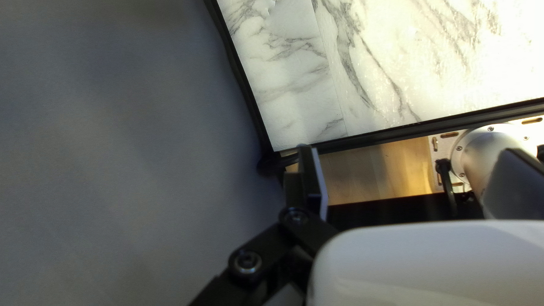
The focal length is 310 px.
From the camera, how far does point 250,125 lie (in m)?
0.634

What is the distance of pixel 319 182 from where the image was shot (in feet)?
0.377

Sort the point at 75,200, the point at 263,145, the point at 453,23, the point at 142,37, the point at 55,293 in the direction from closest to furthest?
1. the point at 55,293
2. the point at 75,200
3. the point at 142,37
4. the point at 453,23
5. the point at 263,145

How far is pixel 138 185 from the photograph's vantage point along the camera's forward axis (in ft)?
1.169

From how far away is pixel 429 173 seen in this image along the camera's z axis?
586 mm

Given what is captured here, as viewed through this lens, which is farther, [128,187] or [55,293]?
[128,187]

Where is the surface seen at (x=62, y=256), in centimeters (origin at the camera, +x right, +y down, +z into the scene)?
(-18.6, 8.5, 26.9)

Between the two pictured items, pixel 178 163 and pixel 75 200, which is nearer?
pixel 75 200

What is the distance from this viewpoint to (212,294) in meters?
0.086

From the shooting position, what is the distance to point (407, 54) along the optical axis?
1.620ft

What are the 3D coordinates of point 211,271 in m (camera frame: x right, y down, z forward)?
(-0.091, 0.162, 0.449)

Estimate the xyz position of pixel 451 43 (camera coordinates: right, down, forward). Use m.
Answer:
(0.273, -0.180, 0.470)

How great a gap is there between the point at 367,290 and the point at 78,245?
0.300 m

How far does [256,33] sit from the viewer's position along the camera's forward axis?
0.540 meters

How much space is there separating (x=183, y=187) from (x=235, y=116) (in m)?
0.213

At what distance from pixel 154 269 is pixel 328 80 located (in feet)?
1.335

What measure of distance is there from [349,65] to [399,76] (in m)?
0.084

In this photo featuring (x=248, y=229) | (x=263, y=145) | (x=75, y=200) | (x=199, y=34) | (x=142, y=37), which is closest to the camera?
(x=75, y=200)

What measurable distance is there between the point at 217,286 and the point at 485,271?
0.219ft

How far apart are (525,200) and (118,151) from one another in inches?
13.71

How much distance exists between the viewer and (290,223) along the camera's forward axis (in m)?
0.099

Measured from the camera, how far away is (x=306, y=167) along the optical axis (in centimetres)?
12.2

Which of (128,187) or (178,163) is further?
(178,163)
